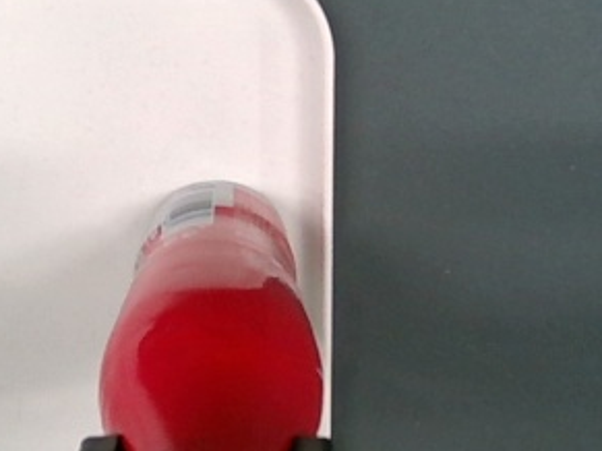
What depth would a depth sensor at the camera report for the point at (x=588, y=404)? (in centimetres)
Answer:
roughly 32.8 cm
For this image, determine the depth of the coke bottle at (x=207, y=394). (in centimetres)
Answer:
roughly 15.6 cm
From this vantage point, how far off is the point at (x=420, y=48)? (in centimetres)
Answer:
roughly 28.1 cm
